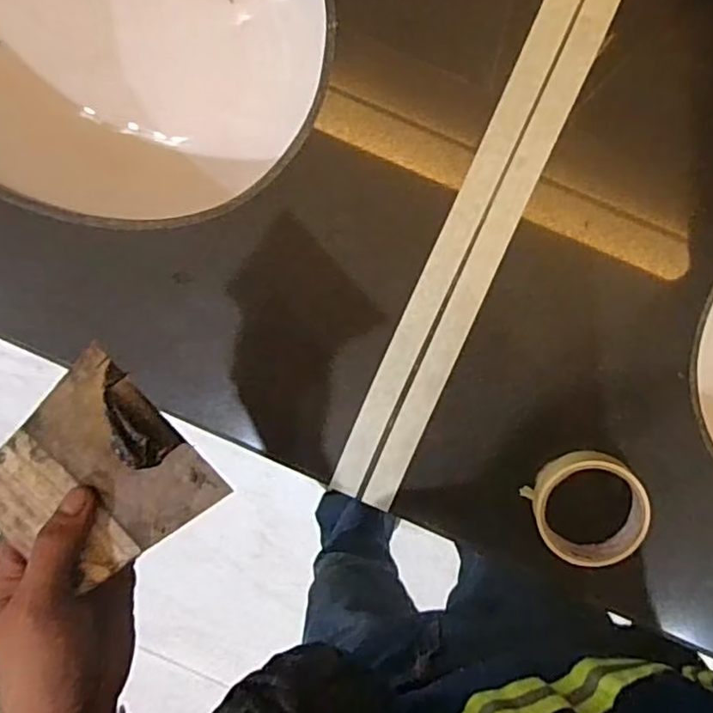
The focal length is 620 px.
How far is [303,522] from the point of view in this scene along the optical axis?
4.843 ft

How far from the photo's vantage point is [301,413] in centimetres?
53.4

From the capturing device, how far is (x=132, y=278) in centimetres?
54.8

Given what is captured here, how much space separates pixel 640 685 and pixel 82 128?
68.4 centimetres

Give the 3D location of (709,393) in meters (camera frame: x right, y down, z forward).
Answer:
(0.377, 0.039, 0.644)

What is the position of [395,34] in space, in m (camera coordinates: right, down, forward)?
(0.031, -0.249, 0.471)

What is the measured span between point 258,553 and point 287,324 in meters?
1.101

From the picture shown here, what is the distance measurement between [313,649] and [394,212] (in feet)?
1.111

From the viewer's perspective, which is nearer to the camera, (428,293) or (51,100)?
(428,293)

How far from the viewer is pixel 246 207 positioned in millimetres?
514

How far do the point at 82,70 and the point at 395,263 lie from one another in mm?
432

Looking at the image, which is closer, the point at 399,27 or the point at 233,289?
the point at 399,27

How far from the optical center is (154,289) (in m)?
0.548

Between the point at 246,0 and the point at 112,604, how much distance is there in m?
0.594

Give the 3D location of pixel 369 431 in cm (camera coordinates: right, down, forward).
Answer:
(1.2, 6.3, 53.2)

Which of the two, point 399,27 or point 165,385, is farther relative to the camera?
point 165,385

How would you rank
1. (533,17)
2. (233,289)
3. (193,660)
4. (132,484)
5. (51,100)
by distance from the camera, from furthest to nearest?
(193,660) > (51,100) > (233,289) > (533,17) > (132,484)

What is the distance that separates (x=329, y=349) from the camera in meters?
0.523

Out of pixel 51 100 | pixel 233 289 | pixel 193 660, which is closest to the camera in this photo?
pixel 233 289

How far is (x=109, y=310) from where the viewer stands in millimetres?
556

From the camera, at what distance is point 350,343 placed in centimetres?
52.1

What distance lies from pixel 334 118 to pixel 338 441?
0.861 ft

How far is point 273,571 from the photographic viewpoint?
1489mm
